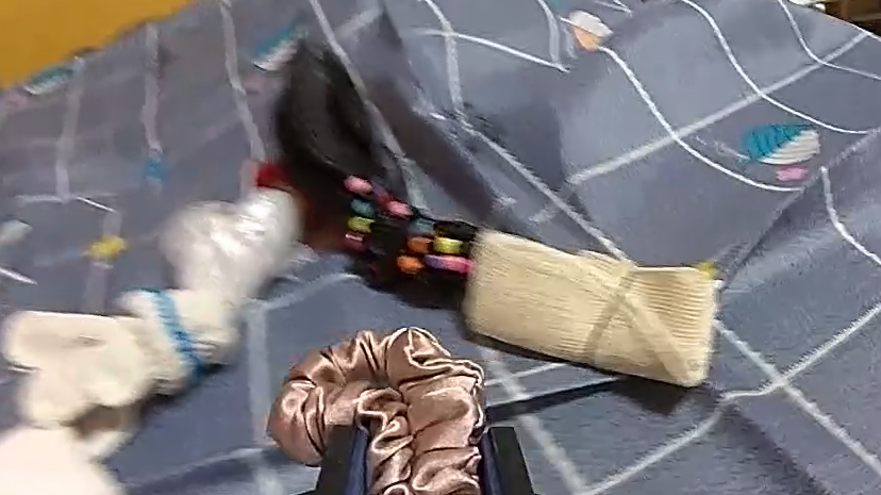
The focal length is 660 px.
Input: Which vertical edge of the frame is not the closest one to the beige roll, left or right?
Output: Left.
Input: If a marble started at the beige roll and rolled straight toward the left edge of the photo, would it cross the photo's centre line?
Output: Yes.
